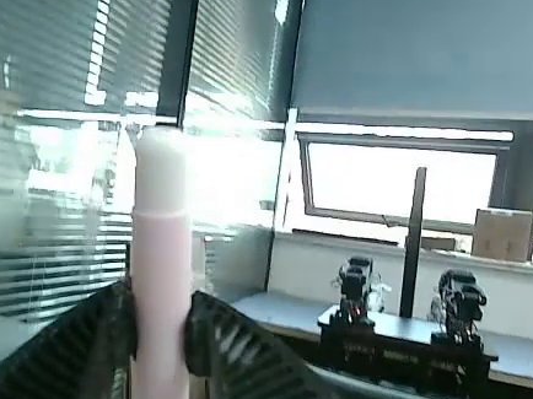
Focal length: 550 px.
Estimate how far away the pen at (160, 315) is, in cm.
12.7
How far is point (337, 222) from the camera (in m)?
2.02
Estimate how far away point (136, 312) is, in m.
0.12
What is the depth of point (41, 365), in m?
0.10
